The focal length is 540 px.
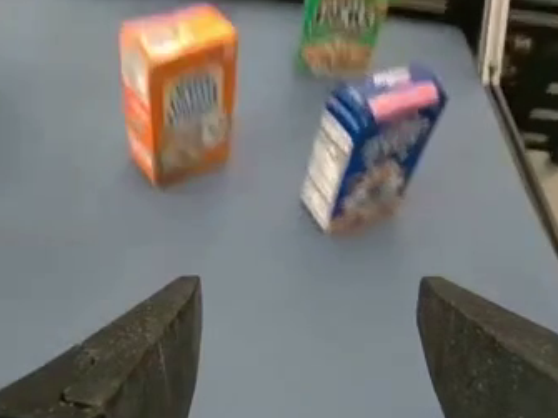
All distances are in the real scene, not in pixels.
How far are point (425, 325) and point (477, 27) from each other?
603 millimetres

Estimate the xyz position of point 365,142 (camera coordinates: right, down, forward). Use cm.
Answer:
(5.6, -4.3, 35.1)

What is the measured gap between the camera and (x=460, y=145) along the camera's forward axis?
0.519 meters

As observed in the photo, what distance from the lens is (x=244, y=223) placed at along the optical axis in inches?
16.56

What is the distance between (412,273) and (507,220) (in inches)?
4.45

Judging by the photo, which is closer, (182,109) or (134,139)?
(182,109)

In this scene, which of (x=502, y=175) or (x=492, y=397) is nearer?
(x=492, y=397)

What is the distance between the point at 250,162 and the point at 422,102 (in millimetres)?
163

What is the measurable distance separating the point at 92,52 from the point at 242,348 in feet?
1.091

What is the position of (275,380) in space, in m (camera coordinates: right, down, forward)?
(-0.002, 0.110, 0.347)

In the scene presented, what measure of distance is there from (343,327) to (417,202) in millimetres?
143

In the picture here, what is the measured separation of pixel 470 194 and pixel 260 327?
0.233 m

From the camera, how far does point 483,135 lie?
53.4 centimetres

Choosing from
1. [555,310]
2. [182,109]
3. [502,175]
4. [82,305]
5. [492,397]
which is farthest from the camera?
[502,175]

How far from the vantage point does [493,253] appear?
0.442m

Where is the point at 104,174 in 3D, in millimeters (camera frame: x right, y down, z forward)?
(-140, -28, 428)

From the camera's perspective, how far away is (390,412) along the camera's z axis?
347mm

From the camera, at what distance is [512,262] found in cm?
44.0

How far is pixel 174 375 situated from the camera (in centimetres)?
8.4

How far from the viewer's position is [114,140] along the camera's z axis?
453 millimetres

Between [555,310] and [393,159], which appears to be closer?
[393,159]

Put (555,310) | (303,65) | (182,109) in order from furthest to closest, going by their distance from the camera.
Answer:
(303,65), (555,310), (182,109)

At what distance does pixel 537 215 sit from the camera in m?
0.478
